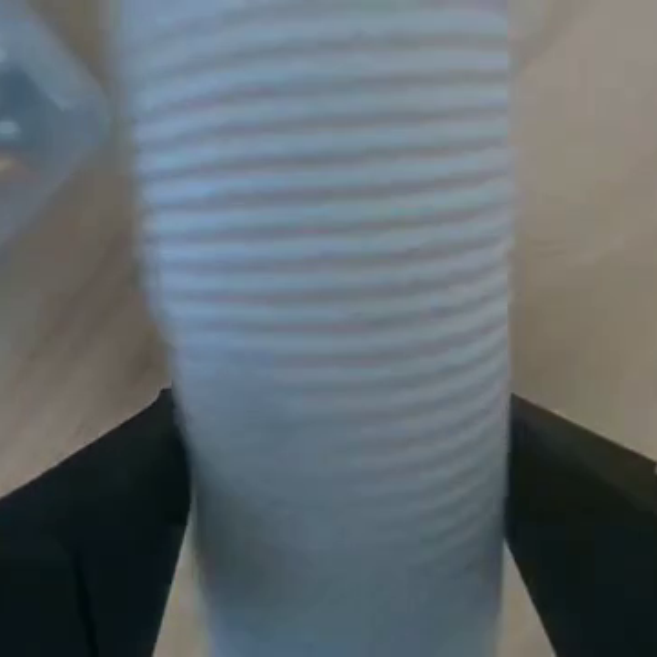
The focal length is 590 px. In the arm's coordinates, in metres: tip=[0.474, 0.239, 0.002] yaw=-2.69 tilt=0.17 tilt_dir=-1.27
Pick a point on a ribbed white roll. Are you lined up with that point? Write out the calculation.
Ribbed white roll: at (320, 311)
Spot straight below the gripper: (330, 429)
Offset right in the picture ≈ -0.006 m
Offset up in the picture ≈ 0.027 m
Picture right, in the arm's axes = (cos(yaw), sin(yaw)) = (cos(-2.69), sin(-2.69)) = (-0.900, -0.436)
Picture up, in the arm's axes = (-sin(yaw), cos(yaw)) = (0.436, -0.900)
Move = offset right × picture right + offset up × picture up = -0.006 × (-0.900, -0.436) + 0.027 × (0.436, -0.900) = (0.017, -0.022) m
Target = tip + move = (0.474, 0.239) + (0.017, -0.022) = (0.491, 0.217) m
Length of the move = √(0.017² + (-0.022)²) = 0.028 m
Lined up (within 0.02 m)? 0.028 ≥ 0.02, so no
